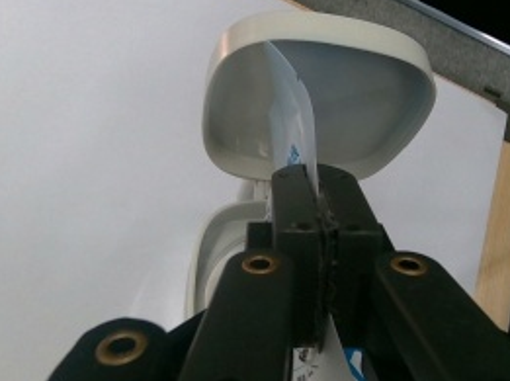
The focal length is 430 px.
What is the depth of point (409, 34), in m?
1.282
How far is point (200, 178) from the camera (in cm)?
28.9
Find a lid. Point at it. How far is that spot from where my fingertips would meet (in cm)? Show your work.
Where the fingertips would meet: at (319, 218), depth ≈ 11.2 cm
Lid: at (360, 65), depth ≈ 12.6 cm
Ahead = object depth - fingertip depth = 12.6 - 11.2 = 1.4 cm
Right of the fingertips ≈ 1.4 cm
Down from the fingertips ≈ -4.5 cm
Distance = √(ahead² + right² + down²) = √(1.4² + 1.4² + (-4.5)²) = 4.9 cm
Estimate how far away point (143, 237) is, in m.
0.265
